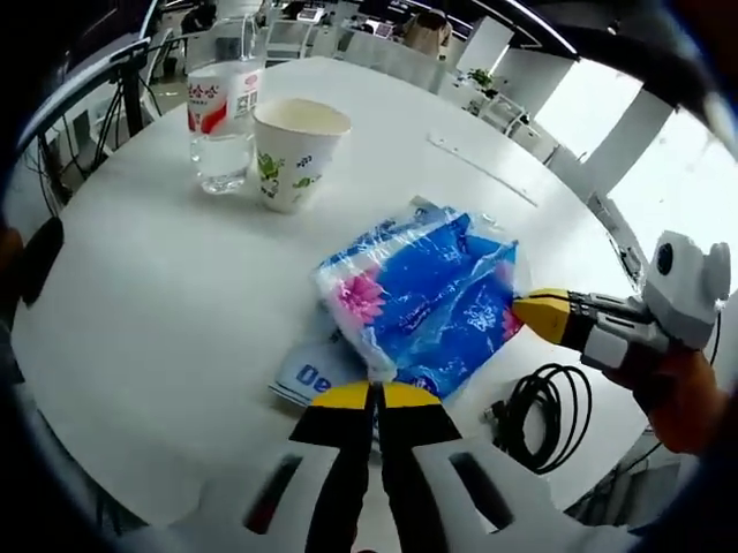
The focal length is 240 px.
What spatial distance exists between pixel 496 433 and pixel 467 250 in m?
0.151

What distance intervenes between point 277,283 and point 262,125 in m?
0.109

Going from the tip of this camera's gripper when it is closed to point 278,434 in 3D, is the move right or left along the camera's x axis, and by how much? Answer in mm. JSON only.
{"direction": "left", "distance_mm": 53}

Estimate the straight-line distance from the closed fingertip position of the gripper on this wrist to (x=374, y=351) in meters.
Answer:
0.022

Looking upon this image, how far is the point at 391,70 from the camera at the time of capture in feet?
6.549

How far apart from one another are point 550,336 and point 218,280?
0.232 metres

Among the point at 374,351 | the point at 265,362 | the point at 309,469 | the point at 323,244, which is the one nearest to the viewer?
the point at 309,469

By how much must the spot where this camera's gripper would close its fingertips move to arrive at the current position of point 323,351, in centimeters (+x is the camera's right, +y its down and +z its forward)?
(-2.8, -0.5, 1.1)

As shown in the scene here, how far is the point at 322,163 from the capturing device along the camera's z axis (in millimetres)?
158

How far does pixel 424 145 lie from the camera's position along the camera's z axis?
0.371 metres

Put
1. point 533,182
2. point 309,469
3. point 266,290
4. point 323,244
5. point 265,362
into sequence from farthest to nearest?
1. point 533,182
2. point 323,244
3. point 266,290
4. point 265,362
5. point 309,469

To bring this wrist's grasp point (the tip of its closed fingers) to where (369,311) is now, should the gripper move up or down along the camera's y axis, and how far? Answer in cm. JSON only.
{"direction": "up", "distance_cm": 3.1}

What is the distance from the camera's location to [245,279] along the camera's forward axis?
150 millimetres

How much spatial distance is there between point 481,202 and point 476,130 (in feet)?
1.545

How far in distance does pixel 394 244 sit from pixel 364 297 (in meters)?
0.043

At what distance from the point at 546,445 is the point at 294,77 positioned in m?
0.773

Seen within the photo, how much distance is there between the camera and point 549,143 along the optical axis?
2576mm

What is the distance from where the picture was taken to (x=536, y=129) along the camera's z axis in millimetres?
2813

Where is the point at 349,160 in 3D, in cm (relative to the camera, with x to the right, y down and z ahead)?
(-3.1, -13.5, 26.7)

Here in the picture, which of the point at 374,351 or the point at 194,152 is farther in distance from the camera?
the point at 194,152

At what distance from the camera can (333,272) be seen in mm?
131

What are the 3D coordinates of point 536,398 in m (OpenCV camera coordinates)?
(0.157, 0.121, 0.177)

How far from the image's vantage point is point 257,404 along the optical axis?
0.113 m

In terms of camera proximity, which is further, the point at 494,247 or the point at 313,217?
the point at 313,217

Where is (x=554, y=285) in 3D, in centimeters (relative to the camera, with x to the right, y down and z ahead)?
(26.9, 1.6, 29.7)

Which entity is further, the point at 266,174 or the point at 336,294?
the point at 266,174

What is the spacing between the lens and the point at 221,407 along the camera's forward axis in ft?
0.339
